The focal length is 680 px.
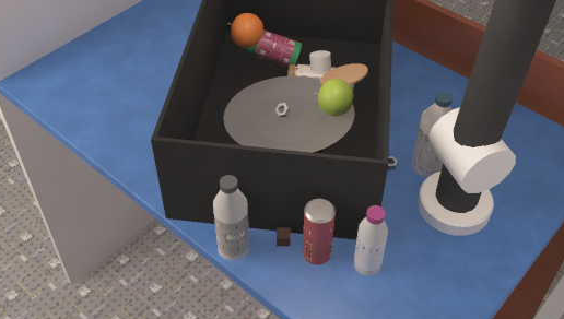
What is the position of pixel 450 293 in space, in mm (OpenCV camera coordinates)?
(296, 234, 1211)

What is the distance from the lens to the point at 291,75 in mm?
1512

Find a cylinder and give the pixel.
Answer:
[320,61]

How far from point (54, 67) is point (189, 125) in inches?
17.35

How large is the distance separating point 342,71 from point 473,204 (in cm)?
39.5

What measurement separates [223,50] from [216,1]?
0.489 ft

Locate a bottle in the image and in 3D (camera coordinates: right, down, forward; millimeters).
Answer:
[371,241], at (150, 139, 1157)

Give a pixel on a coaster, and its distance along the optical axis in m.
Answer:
(347,73), 1.433 m

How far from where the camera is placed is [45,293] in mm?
2188

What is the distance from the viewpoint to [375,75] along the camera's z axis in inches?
62.69

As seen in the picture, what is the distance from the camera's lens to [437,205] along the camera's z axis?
129.6 centimetres

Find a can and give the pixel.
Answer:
[318, 231]

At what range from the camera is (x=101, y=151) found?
56.39 inches

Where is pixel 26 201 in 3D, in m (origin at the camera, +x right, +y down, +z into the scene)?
(-0.910, 0.149, 2.435)

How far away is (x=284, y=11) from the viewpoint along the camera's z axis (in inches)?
64.50

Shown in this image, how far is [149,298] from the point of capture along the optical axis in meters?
2.177

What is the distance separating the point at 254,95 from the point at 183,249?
1009mm

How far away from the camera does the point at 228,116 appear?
4.525ft
